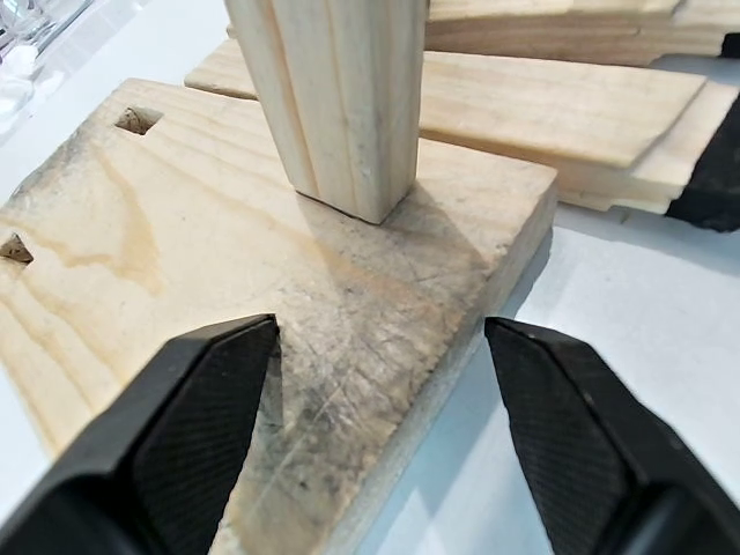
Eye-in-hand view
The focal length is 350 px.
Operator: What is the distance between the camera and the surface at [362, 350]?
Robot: The distance between the lens and the surface at [362, 350] is 0.090 m.
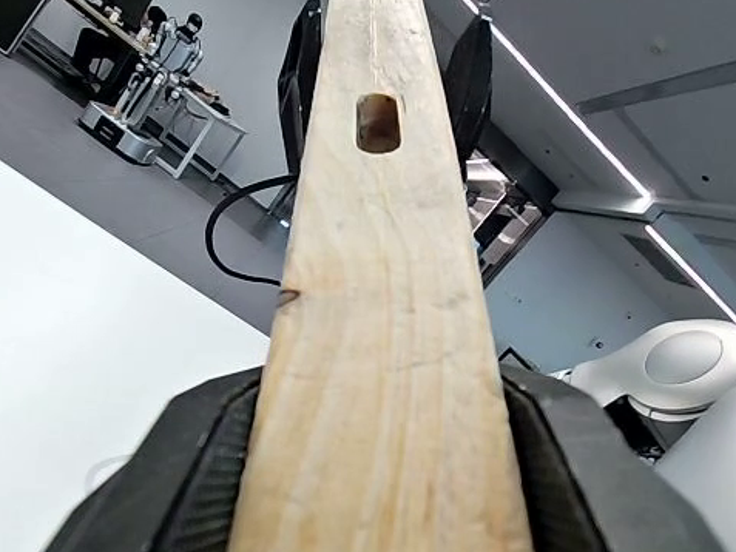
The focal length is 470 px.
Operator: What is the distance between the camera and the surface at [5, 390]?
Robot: The distance between the lens and the surface at [5, 390] is 0.310 m.
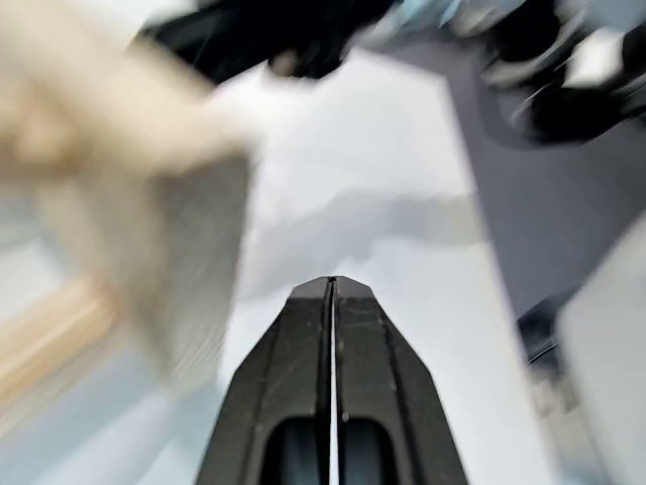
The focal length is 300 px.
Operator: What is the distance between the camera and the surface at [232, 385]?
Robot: The distance between the lens and the surface at [232, 385] is 0.059 m.
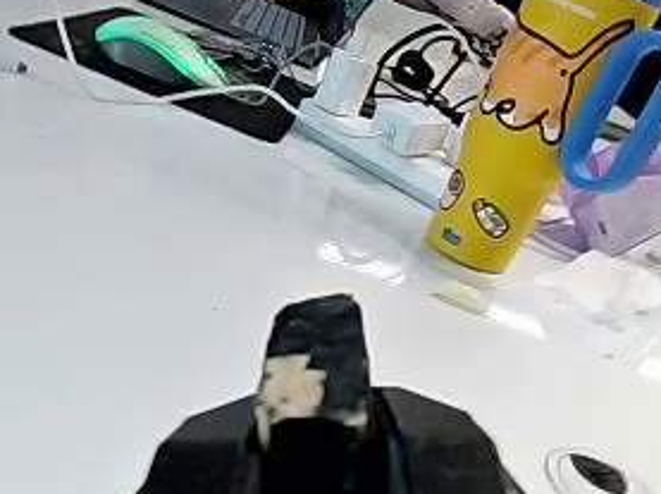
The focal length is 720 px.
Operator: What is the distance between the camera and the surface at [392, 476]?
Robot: The distance between the lens and the surface at [392, 476] is 0.071 m.
